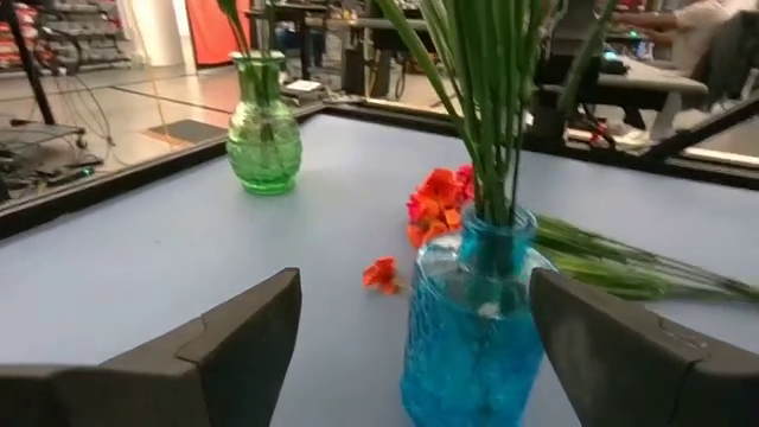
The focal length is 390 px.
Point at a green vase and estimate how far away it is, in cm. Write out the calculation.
Location: (265, 148)
Endpoints: (264, 57), (264, 193)
Apparent size = 193 - 57 = 136 px
Actual size: about 13.1 cm
Depth = focal length * actual size / apparent size = 390 * 13.1 / 136 = 37.6 cm
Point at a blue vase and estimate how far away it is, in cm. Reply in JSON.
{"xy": [472, 343], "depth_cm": 14.7}
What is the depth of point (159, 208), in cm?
36.5
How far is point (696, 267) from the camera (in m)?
0.305
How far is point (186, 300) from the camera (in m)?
0.257
